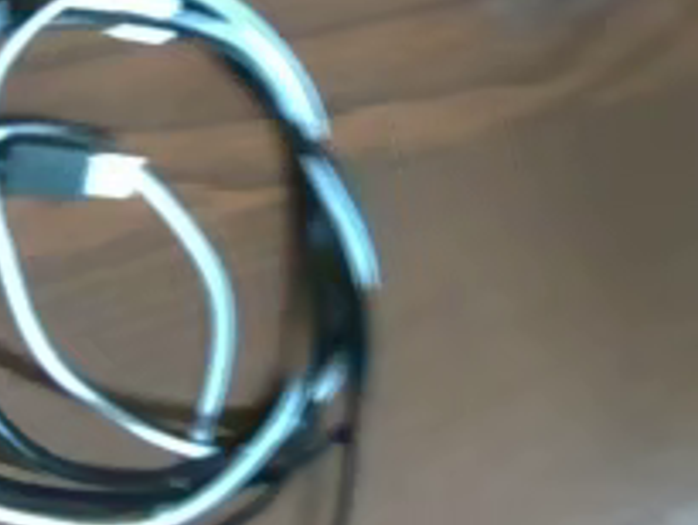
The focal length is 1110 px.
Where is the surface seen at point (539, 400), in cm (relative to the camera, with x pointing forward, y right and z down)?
(40.1, 6.9, 5.0)

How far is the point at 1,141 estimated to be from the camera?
0.288m

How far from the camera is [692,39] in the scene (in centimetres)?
47.6

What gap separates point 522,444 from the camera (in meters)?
0.393

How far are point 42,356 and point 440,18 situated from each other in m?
0.184

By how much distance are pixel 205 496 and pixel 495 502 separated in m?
0.117

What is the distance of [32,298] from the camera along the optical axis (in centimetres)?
29.2

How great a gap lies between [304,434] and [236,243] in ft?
0.202

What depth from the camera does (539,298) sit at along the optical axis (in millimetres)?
405

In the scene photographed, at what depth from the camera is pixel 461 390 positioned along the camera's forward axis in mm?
378

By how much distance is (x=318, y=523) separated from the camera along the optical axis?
0.339 metres

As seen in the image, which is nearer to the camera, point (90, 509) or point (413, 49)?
point (90, 509)

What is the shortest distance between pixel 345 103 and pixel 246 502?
0.424 ft

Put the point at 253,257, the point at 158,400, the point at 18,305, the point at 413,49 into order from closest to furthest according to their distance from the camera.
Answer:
1. the point at 18,305
2. the point at 158,400
3. the point at 253,257
4. the point at 413,49

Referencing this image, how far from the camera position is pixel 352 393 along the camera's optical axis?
1.147 ft

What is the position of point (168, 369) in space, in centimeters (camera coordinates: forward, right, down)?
(31.4, -5.0, 3.0)

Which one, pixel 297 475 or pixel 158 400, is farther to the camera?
pixel 297 475

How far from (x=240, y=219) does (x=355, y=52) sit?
0.073 meters

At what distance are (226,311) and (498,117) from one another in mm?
134

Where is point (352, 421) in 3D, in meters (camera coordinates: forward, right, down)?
(0.349, 0.001, 0.050)

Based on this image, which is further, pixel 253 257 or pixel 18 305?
pixel 253 257

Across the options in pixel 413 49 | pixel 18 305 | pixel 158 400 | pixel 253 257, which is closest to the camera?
pixel 18 305

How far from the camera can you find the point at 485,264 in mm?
390
